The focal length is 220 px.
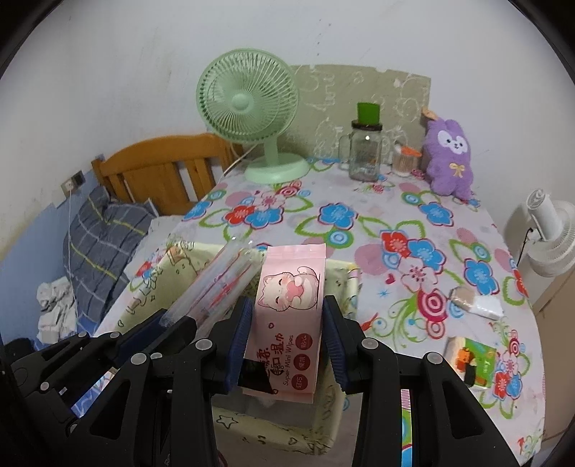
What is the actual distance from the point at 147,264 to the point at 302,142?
0.525 metres

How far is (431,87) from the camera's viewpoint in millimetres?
373

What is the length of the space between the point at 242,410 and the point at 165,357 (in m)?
0.156

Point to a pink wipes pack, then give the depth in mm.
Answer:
[289, 305], 118 mm

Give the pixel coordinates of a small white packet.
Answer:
[478,304]

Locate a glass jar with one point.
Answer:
(365, 153)

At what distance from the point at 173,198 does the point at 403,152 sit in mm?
875

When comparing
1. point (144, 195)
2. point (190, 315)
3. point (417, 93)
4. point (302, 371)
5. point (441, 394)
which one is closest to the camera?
point (441, 394)

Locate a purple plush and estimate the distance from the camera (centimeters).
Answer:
(451, 158), 38.7 centimeters

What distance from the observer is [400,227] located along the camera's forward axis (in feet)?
1.177

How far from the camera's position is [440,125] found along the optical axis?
40.2 cm

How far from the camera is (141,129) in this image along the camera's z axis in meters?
0.674

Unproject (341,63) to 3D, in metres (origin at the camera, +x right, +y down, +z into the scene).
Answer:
(0.144, -0.473, 0.414)

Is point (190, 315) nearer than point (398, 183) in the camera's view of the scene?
Yes

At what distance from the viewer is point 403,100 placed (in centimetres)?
43.2

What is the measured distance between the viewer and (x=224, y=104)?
14.09 inches

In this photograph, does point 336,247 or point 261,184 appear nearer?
point 336,247

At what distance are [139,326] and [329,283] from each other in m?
0.160

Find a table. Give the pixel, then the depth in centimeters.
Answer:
(359,201), 42.8 centimeters

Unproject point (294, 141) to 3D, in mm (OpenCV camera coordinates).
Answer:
(27, -312, 610)

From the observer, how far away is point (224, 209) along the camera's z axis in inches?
17.95

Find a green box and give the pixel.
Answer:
[474, 359]

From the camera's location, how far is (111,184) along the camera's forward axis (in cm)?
91.7
